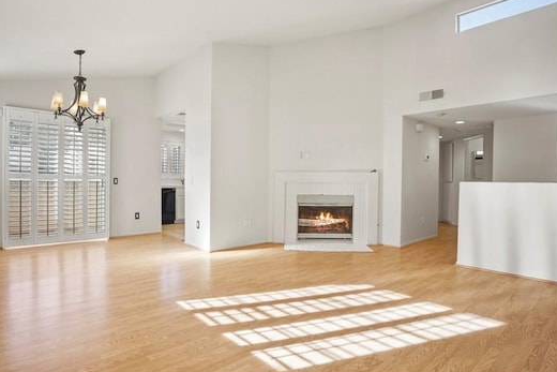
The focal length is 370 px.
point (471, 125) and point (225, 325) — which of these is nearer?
point (225, 325)

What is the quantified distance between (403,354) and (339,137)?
4.35 meters

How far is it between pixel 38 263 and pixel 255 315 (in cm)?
345

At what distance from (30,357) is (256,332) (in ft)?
4.97

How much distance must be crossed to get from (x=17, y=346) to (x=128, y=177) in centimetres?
487

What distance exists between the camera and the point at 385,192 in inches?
248

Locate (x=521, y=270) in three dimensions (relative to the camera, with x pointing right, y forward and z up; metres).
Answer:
(2.87, 4.60, -1.00)

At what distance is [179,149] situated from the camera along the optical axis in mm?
9043

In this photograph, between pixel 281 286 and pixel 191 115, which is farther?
pixel 191 115

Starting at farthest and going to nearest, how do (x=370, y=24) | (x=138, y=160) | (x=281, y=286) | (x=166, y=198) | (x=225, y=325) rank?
(x=166, y=198), (x=138, y=160), (x=370, y=24), (x=281, y=286), (x=225, y=325)

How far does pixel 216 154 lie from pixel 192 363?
12.7 ft

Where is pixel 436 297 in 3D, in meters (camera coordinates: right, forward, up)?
(1.54, 3.73, -1.09)

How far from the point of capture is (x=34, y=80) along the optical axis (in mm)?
5846

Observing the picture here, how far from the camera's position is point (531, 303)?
360cm

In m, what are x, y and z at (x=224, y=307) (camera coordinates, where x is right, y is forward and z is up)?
(-0.49, 3.31, -1.09)

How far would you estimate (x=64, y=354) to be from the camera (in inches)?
92.8

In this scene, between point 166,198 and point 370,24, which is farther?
point 166,198

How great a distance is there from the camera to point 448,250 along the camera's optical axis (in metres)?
6.12

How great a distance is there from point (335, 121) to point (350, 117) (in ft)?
0.84

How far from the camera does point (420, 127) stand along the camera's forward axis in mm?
6496

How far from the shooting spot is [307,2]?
15.2 ft

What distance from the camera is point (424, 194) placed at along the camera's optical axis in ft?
22.6

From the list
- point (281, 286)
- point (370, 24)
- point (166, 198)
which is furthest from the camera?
point (166, 198)
